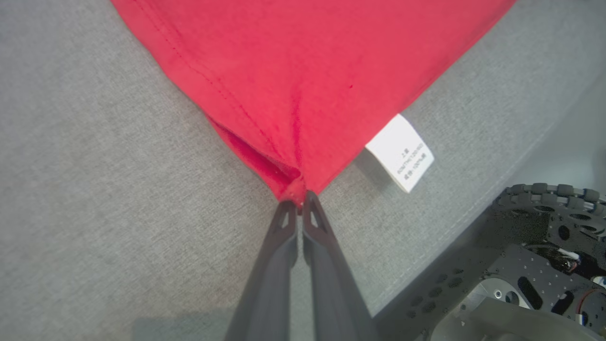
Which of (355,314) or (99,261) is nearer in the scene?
(355,314)

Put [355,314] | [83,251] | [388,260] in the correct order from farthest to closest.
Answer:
[388,260] → [83,251] → [355,314]

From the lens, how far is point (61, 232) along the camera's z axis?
109mm

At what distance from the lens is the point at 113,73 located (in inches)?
5.04

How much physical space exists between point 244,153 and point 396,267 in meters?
0.114

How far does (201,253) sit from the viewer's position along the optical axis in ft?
0.393

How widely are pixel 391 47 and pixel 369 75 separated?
26 millimetres

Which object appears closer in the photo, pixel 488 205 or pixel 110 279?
pixel 110 279

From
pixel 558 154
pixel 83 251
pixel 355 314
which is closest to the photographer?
pixel 355 314

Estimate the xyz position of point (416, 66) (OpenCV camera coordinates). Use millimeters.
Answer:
(73, -67, 152)

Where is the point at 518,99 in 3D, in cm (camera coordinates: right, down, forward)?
(17.0, -5.7, 18.1)

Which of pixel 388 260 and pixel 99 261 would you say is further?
pixel 388 260

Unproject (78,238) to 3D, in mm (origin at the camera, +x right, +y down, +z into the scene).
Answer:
(-111, 33, 110)

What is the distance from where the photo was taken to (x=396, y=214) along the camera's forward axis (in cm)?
14.7

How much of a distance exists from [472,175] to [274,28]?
16.2 cm

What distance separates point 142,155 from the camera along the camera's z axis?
0.122m

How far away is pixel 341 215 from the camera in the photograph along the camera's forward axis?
14.0cm

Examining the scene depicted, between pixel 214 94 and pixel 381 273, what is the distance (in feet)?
0.465

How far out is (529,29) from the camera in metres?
0.198

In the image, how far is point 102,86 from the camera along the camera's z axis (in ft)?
0.412

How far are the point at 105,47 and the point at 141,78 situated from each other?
0.097 feet

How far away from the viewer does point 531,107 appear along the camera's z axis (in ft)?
0.596

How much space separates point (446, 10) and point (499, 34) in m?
0.065
